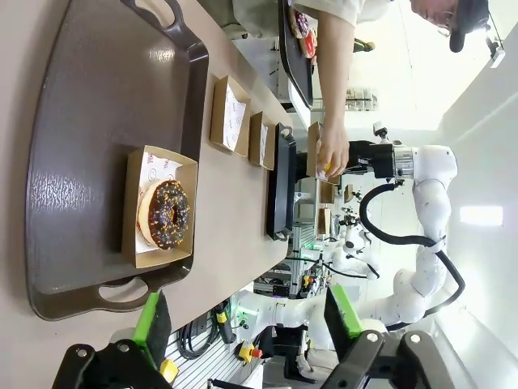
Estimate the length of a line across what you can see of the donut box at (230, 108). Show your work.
True size ≈ 15.8 cm
Opposite edges: (228, 150), (232, 78)
Apparent size = √((232 − 228)² + (150 − 78)²) = 72 px
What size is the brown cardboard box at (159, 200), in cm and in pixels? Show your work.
True size ≈ 15.3 cm
Opposite edges: (155, 265), (163, 149)
Apparent size = √((163 − 155)² + (265 − 149)²) = 116 px
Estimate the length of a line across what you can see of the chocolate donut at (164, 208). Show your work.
True size ≈ 8.9 cm
Opposite edges: (158, 246), (169, 180)
Apparent size = √((169 − 158)² + (246 − 180)²) = 67 px
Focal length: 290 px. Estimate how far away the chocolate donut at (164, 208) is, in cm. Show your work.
Distance from the camera = focal length × true size / apparent size = 290 × 8.9 / 67 = 38.5 cm
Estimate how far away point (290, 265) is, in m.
2.736
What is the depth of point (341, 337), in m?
0.112
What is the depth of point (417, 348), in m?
0.086
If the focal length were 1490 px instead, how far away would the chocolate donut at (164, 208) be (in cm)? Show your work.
Distance from the camera = focal length × true size / apparent size = 1490 × 8.9 / 67 = 197.9 cm
